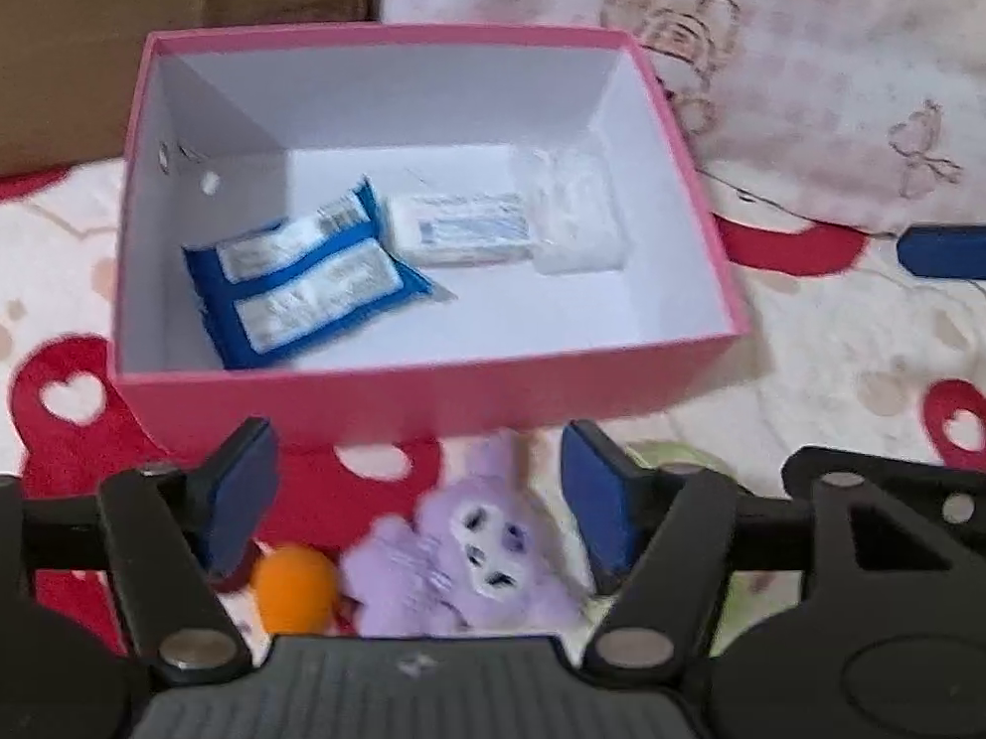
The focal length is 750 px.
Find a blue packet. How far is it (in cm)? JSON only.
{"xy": [279, 290], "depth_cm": 40.6}
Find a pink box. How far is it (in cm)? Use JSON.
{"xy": [251, 129], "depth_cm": 45.4}
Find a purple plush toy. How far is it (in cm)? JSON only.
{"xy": [472, 568], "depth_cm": 32.5}
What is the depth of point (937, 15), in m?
0.39
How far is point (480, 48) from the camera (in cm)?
41.7
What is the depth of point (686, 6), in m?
0.43
